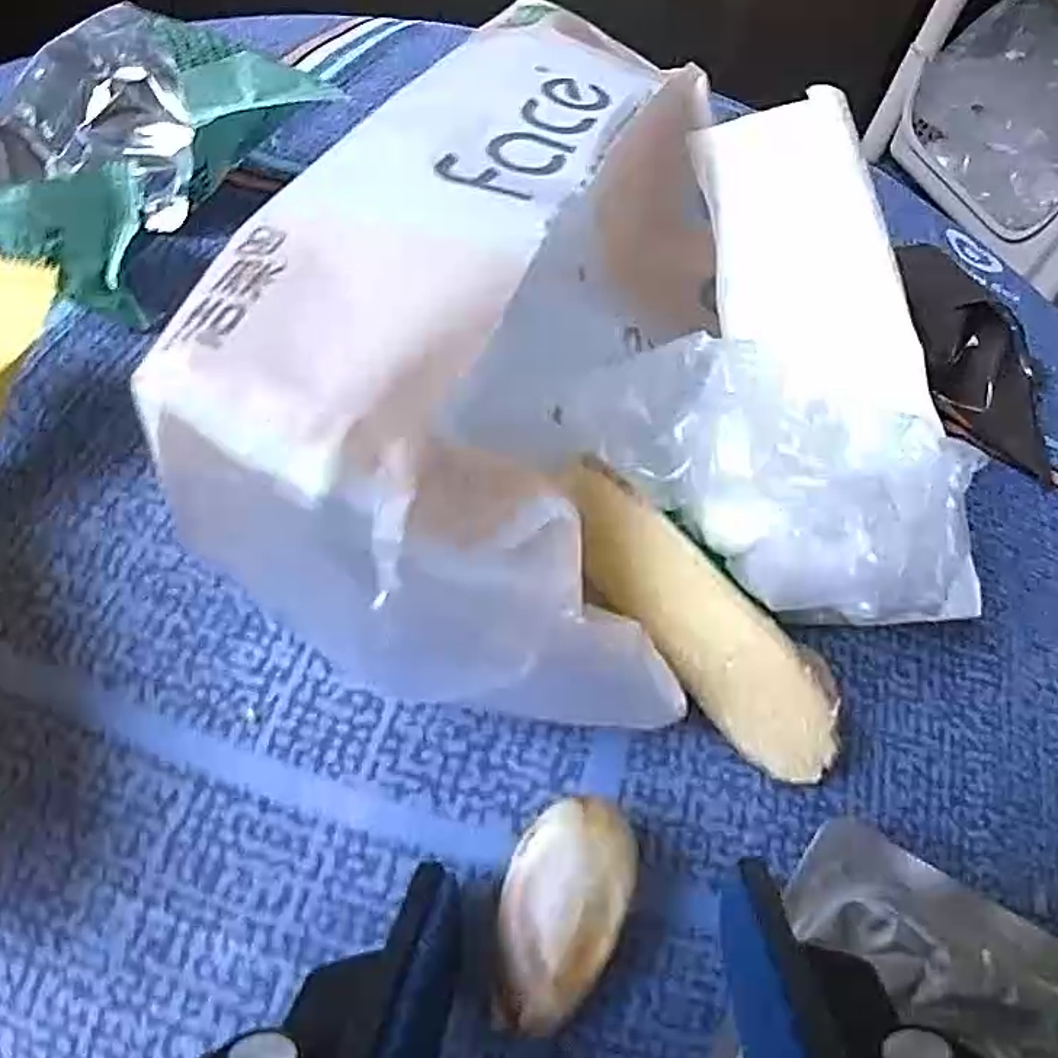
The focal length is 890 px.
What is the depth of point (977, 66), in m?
0.771
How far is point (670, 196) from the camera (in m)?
0.153
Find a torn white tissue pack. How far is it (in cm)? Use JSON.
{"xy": [380, 348], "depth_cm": 9.8}
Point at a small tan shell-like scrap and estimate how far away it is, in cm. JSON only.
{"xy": [568, 914], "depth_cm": 12.0}
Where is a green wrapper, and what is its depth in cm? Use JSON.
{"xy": [115, 159], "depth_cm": 15.1}
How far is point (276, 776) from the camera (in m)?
0.130
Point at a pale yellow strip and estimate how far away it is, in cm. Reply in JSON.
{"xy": [714, 640], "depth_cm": 14.3}
